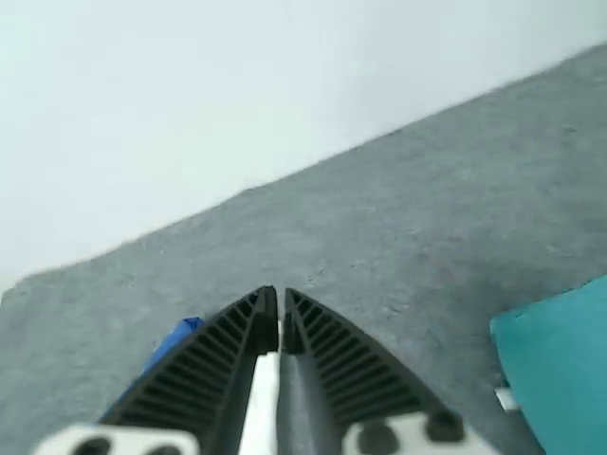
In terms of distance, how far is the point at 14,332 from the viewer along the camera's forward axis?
550 mm

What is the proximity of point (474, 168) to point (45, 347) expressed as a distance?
0.534m

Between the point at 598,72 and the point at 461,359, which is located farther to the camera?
the point at 598,72

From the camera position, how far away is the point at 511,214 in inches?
15.99

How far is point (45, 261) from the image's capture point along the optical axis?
0.584 metres

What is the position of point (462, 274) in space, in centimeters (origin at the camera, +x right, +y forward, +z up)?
(14.5, 39.0, -4.1)

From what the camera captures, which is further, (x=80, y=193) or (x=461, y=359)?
(x=80, y=193)

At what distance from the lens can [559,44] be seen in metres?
0.476

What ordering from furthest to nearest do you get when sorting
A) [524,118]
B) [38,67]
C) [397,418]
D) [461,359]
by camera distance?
[524,118], [38,67], [461,359], [397,418]

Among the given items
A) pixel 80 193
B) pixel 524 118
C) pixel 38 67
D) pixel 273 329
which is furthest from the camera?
pixel 80 193

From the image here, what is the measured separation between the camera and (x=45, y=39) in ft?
1.253

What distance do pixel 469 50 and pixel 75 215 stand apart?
19.62 inches

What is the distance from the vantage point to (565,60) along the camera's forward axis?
48.7 cm

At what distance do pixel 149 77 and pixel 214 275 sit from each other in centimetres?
21.8

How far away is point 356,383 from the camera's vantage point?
91 mm

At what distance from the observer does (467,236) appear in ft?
1.341

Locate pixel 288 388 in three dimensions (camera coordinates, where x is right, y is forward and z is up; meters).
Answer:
(-0.012, 0.386, -0.143)

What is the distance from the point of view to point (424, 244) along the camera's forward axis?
419 mm

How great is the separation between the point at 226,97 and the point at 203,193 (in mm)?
139

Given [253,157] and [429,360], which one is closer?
[429,360]

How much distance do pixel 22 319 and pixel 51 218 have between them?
145 millimetres

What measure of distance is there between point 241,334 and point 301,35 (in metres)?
0.378

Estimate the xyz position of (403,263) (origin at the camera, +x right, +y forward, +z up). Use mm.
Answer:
(98, 416, -33)
